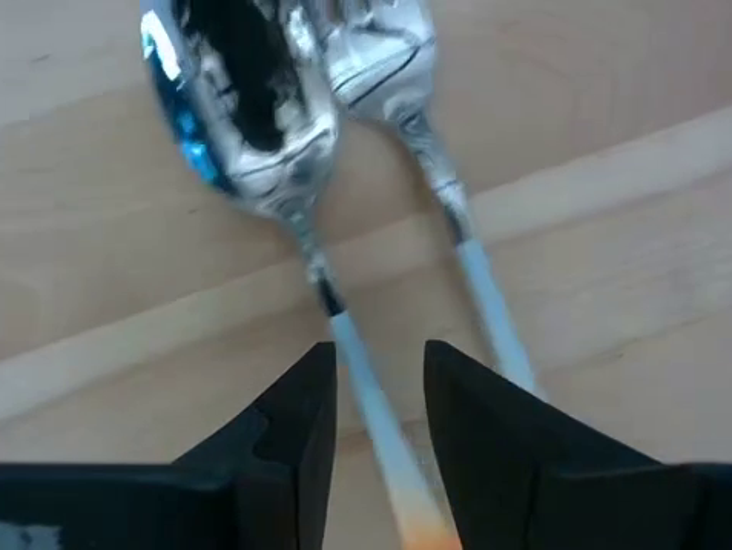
Input: Are my fingertips within 4.6 centimetres of the spoon @ <241, 89>?
Output: No
Input: how far to strafe and how far to raise or lower to aim at the fork @ <373, 53>
Roughly is fine. Answer in a sentence.
Output: Lining the jaws up with the fork @ <373, 53> requires a translation of 0 centimetres left and 6 centimetres up.
